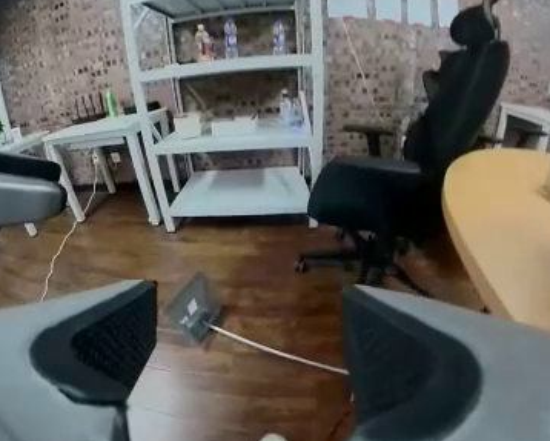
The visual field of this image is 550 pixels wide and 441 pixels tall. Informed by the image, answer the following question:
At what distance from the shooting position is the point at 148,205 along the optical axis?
56.74 inches

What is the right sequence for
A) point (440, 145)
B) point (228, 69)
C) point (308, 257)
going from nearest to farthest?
point (440, 145), point (228, 69), point (308, 257)

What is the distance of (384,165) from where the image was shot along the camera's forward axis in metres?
0.62

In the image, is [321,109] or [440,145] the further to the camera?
[321,109]

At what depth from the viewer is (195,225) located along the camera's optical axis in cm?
155.9

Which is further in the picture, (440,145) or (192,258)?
(192,258)

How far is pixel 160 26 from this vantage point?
3.955 ft

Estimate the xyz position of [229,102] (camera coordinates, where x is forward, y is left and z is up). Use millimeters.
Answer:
(1578, 335, 889)

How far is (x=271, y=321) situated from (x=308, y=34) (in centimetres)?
178.5

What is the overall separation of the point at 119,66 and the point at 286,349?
217.5 centimetres

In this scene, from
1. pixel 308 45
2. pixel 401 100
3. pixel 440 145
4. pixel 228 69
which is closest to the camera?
pixel 440 145

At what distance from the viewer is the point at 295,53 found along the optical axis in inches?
55.03

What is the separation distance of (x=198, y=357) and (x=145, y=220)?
3.737 feet

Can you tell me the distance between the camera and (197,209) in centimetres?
141.1

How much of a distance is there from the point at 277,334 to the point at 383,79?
1838 millimetres

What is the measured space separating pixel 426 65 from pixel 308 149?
121.6 centimetres

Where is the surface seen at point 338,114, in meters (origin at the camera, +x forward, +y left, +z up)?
(1.679, -0.518, 0.810)

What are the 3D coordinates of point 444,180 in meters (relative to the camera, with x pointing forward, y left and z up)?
(0.442, -0.363, 0.070)

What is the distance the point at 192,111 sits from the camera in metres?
1.60

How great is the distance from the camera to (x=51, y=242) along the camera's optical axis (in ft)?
4.36

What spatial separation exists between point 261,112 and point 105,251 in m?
1.50

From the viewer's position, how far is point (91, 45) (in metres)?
1.20
